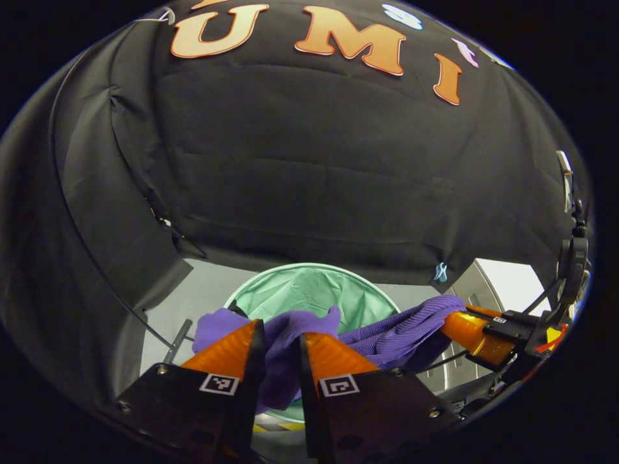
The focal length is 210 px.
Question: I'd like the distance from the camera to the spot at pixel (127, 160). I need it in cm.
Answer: 46.8 cm from the camera.

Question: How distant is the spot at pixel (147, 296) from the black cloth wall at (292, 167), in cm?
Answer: Straight line: 88.9 cm.

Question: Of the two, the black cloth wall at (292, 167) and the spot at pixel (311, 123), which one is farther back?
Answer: That would be the black cloth wall at (292, 167).

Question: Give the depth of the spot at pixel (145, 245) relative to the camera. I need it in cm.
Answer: It's roughly 65.3 cm from the lens.

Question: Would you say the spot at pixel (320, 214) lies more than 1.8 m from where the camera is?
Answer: No.

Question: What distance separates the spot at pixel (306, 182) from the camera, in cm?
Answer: The depth is 66.8 cm.

